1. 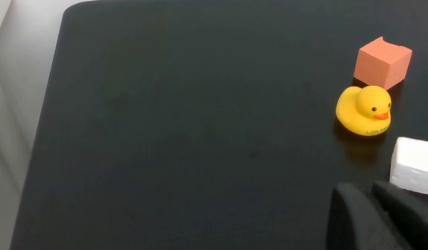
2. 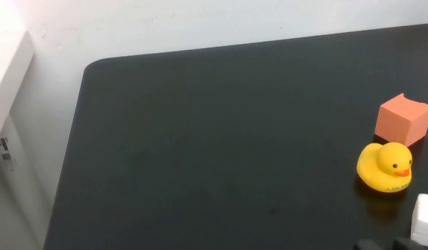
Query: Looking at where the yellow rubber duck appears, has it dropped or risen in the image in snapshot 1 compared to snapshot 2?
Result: Risen
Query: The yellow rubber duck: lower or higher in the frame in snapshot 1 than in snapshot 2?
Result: Higher
